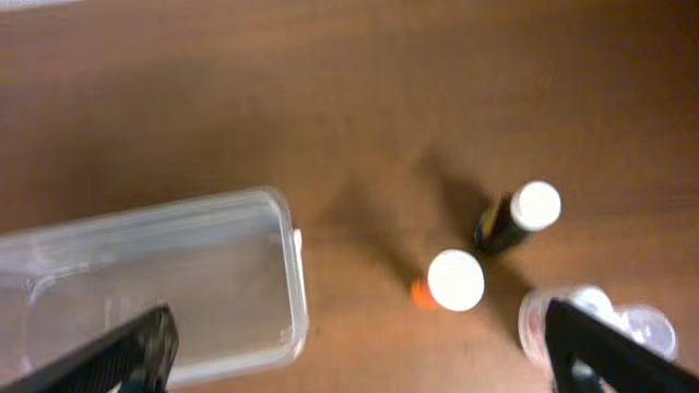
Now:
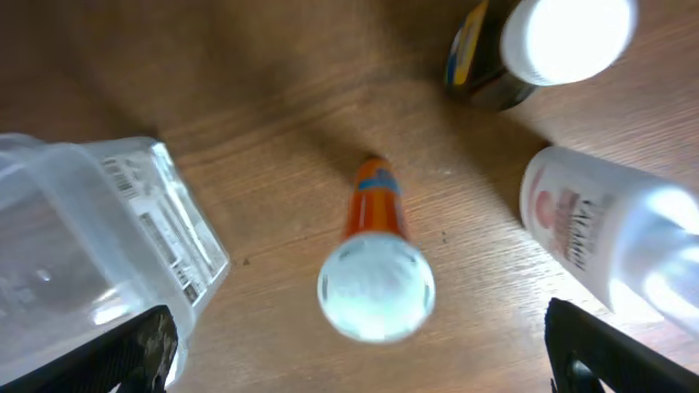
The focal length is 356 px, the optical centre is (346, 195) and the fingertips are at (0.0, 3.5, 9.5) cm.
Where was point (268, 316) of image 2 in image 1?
[320, 382]
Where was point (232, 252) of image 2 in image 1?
[311, 322]
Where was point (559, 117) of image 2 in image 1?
[539, 274]
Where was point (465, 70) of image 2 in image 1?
[489, 224]
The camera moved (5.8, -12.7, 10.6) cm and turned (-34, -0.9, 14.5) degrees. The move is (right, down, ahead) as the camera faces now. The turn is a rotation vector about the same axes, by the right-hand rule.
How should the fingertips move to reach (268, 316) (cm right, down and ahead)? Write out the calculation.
Same point in image 1: (320, 382)
Lens distortion: small
With the camera's turn undone = (320, 382) rotated by (34, 0.9, -14.5) degrees = (345, 158)
Disparity in y = 158 - 316 = -158 px
Pixels from centre = 158 - 195 = -37 px
Depth = (focal length × move down - pixels from centre × move ahead) / disparity = (356 × (-12.7) - (-37) × 10.6) / (-158) = (-4521.2 - (-392.2)) / (-158) = -4129 / (-158) = 26.1 cm
Right of the camera = (x - centre x) × depth / focal length = (268 - 346) × 26.1 / 356 = -5.7 cm
Down from the camera = (y - centre y) × depth / focal length = (316 - 195) × 26.1 / 356 = 8.9 cm
From the fingertips = (right, down, depth) - fingertips = (-5.7, 8.9, 26.1) - (0.0, 3.5, 9.5) = (-5.7, 5.4, 16.6) cm
Between the fingers? no
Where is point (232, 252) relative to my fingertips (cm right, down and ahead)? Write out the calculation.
Same point in image 1: (311, 322)
Lens distortion: small
With the camera's turn undone = (311, 322) rotated by (34, 0.9, -14.5) degrees = (323, 110)
Disparity in y = 110 - 252 = -142 px
Pixels from centre = 110 - 195 = -85 px
Depth = (focal length × move down - pixels from centre × move ahead) / disparity = (356 × (-12.7) - (-85) × 10.6) / (-142) = (-4521.2 - (-901)) / (-142) = -3620.2 / (-142) = 25.5 cm
Right of the camera = (x - centre x) × depth / focal length = (232 - 346) × 25.5 / 356 = -8.2 cm
Down from the camera = (y - centre y) × depth / focal length = (252 - 195) × 25.5 / 356 = 4.1 cm
From the fingertips = (right, down, depth) - fingertips = (-8.2, 4.1, 25.5) - (0.0, 3.5, 9.5) = (-8.2, 0.6, 16.0) cm
Between the fingers? no
